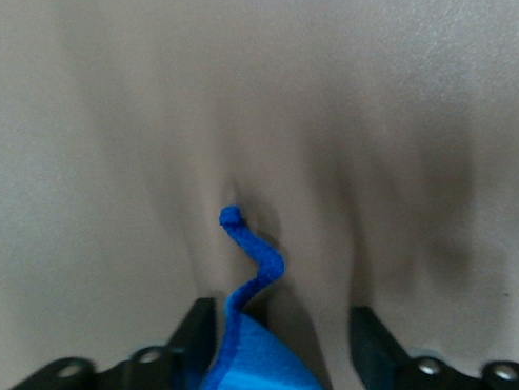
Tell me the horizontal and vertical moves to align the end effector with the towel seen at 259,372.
0.8 centimeters left, then 0.3 centimeters down
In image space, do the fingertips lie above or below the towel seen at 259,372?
above
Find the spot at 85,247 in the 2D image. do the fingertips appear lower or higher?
lower
